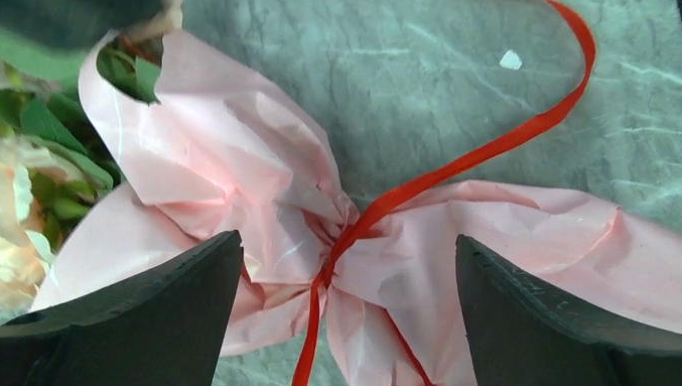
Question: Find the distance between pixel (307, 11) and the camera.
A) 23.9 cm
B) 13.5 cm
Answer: A

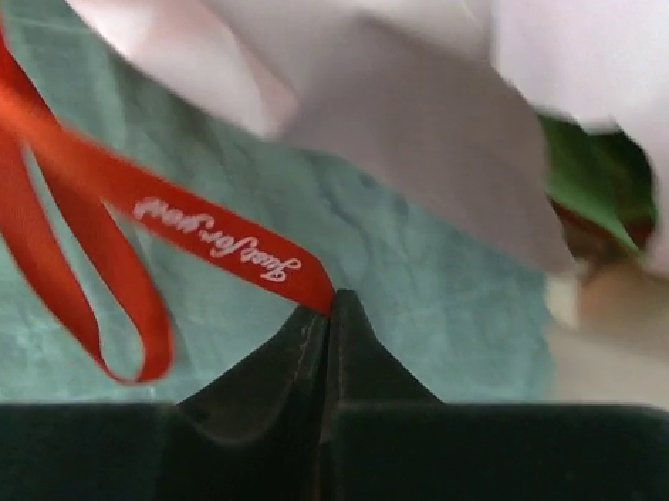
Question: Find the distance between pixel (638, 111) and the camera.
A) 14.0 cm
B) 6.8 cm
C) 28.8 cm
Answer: B

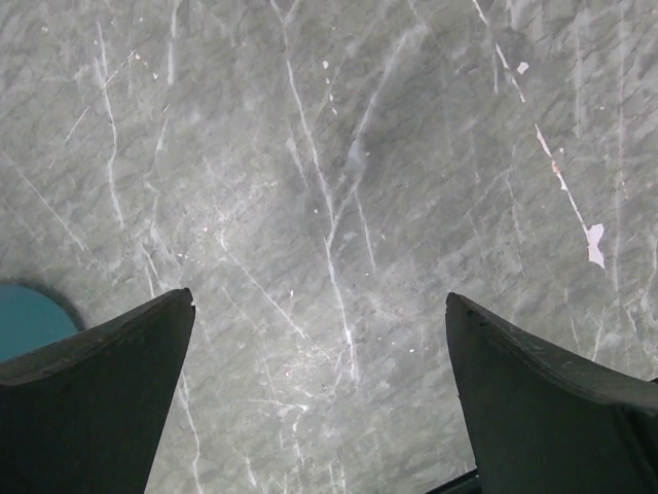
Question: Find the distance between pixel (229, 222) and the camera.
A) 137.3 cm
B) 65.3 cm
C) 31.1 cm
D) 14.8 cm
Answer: C

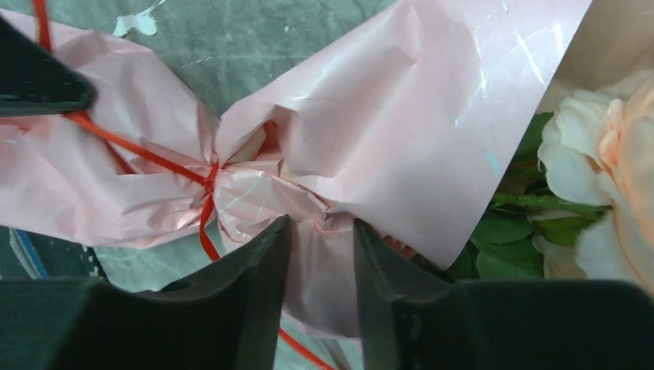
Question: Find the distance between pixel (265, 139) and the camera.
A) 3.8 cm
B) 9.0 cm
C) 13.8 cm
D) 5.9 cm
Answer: C

